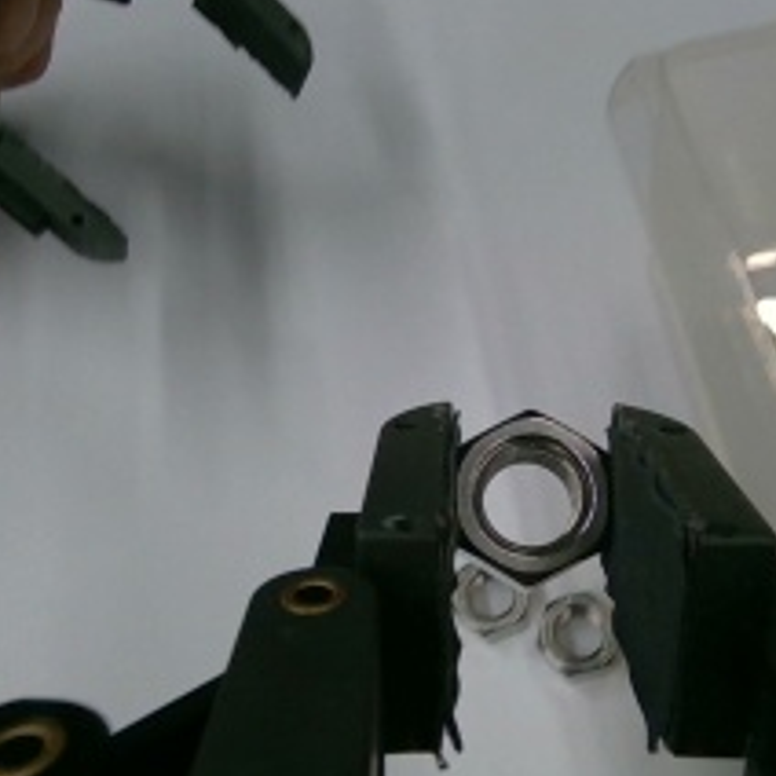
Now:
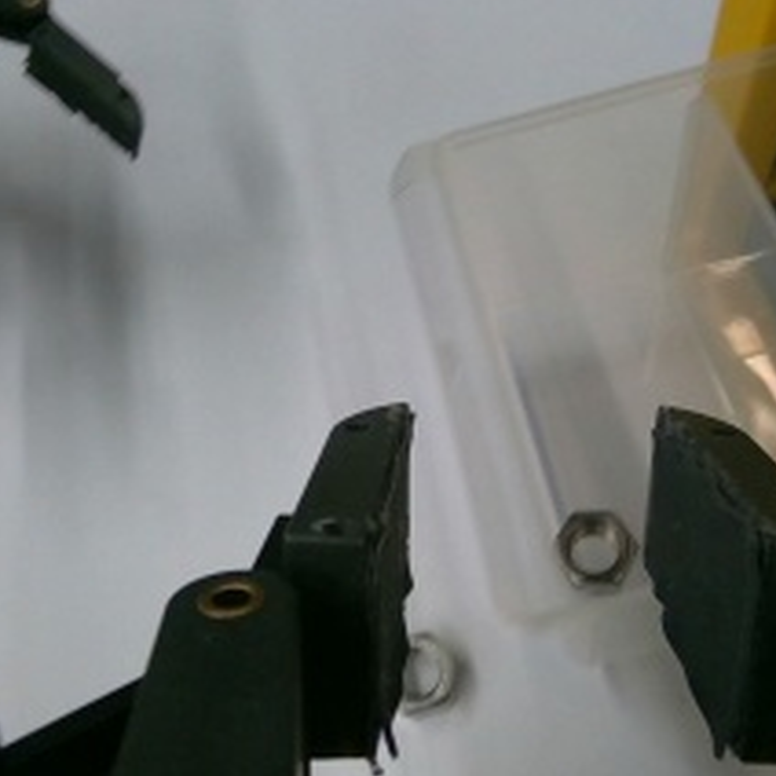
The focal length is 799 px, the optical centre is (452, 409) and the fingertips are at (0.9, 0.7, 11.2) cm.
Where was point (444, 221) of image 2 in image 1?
[664, 149]
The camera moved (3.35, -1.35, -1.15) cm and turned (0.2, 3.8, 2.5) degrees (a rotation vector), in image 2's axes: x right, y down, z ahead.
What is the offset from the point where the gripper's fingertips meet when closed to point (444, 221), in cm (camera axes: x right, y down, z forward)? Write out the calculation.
Same point in image 1: (664, 149)
Lens distortion: small
With the camera's turn undone = (664, 149) rotated by (-0.2, -3.8, -2.5) degrees = (597, 148)
Shift in x = 597 - 444 = 153 px
Pixels from centre = 597 - 452 = 145 px
Depth = (focal length * move right - pixels from centre * move ahead) / shift = (799 * 3.35 - 145 * (-1.15)) / 153 = (2676.65 - (-166.75)) / 153 = 2843.4 / 153 = 18.6 cm
Right of the camera = (x - centre x) * depth / focal length = (444 - 452) * 18.6 / 799 = -0.2 cm
Down from the camera = (y - centre y) * depth / focal length = (221 - 409) * 18.6 / 799 = -4.4 cm
From the fingertips = (right, down, depth) - fingertips = (-0.2, -4.4, 18.6) - (0.9, 0.7, 11.2) = (-1.1, -5.1, 7.4) cm
Between the fingers? no
